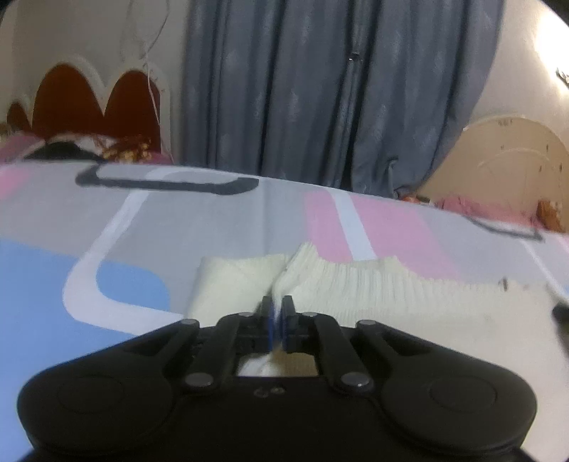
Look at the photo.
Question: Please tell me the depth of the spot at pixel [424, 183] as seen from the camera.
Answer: 105.0 cm

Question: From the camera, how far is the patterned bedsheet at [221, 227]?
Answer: 23.2 cm

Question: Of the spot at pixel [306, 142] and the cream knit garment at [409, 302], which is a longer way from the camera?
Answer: The spot at pixel [306, 142]

